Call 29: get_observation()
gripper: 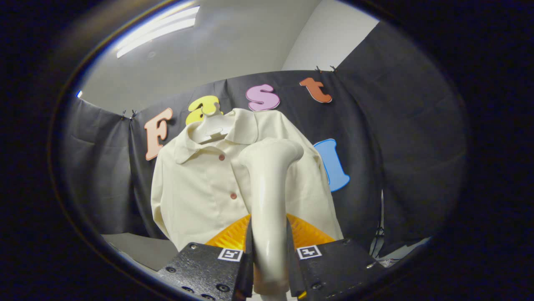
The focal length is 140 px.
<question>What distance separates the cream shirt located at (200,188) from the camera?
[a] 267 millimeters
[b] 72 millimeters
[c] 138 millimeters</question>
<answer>a</answer>
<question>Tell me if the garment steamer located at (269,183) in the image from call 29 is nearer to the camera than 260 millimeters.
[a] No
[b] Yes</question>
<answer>b</answer>
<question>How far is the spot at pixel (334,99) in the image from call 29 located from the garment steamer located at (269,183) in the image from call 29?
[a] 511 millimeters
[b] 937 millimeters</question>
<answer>b</answer>
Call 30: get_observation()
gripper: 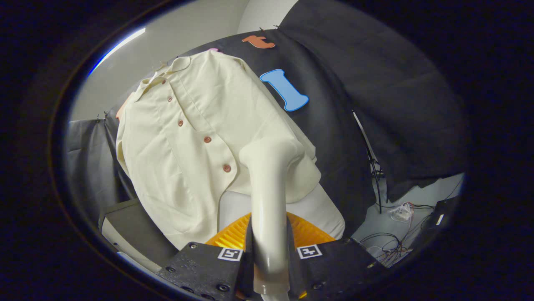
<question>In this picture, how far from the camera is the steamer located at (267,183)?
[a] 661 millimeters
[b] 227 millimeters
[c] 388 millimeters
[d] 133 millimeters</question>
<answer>d</answer>
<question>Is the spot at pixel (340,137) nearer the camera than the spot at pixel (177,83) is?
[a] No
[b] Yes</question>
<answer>a</answer>
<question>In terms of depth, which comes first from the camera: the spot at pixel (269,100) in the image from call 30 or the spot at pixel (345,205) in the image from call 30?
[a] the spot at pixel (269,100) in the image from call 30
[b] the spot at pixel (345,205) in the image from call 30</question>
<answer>a</answer>
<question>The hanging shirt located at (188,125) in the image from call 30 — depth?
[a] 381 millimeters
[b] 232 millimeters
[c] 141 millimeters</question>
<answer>b</answer>
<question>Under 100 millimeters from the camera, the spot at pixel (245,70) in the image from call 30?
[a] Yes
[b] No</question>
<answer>b</answer>
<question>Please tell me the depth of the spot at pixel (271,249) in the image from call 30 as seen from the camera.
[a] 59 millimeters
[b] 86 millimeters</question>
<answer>b</answer>
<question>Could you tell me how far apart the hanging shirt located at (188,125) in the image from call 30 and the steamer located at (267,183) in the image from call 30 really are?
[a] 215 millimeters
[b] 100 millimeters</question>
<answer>a</answer>
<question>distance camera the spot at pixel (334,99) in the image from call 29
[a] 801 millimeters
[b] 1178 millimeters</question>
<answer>a</answer>
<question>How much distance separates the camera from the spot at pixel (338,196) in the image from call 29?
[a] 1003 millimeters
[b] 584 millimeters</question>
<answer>b</answer>
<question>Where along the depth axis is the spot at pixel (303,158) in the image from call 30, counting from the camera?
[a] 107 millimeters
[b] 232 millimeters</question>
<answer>b</answer>
